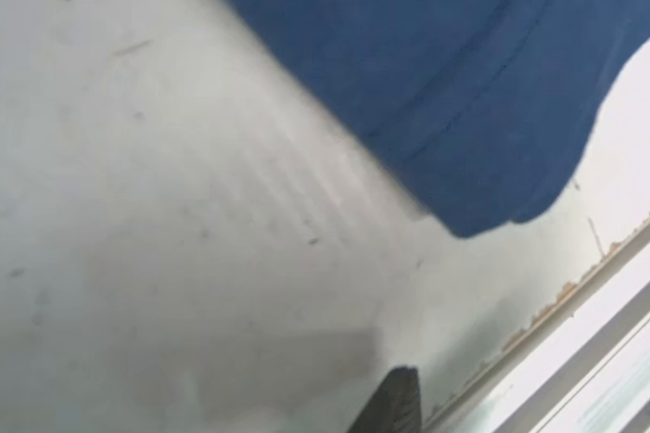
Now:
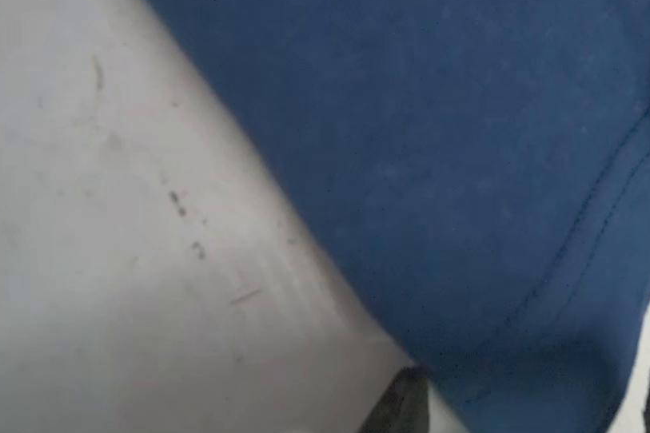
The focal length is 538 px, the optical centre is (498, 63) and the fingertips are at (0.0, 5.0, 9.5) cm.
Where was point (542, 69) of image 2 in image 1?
out of view
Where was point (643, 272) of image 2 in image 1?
[604, 39]
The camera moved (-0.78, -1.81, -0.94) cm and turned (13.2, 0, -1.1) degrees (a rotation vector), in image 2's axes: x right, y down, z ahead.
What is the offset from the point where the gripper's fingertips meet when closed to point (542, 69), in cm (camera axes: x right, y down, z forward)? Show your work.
Match in image 1: out of view, so can't triangulate
Depth ≈ 9.5 cm
Right of the camera = (x − centre x) × depth / focal length = (542 − 498) × 9.5 / 538 = 0.8 cm
Down from the camera = (y − centre y) × depth / focal length = (69 − 63) × 9.5 / 538 = 0.1 cm
Offset = (right, down, depth) − fingertips = (0.8, 0.1, 9.5) − (0.0, 5.0, 9.5) = (0.8, -4.9, 0.0) cm
Between the fingers? no
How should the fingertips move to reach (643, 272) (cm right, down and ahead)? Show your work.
Match in image 1: (604, 39)
Lens distortion: small, but non-square pixels can throw off triangulation
Depth ≈ 11.1 cm
Right of the camera ≈ 3.0 cm
Down from the camera ≈ 4.0 cm
Offset = (right, down, depth) − fingertips = (3.0, 4.0, 11.1) − (0.0, 5.0, 9.5) = (3.0, -1.0, 1.6) cm
Between the fingers? no
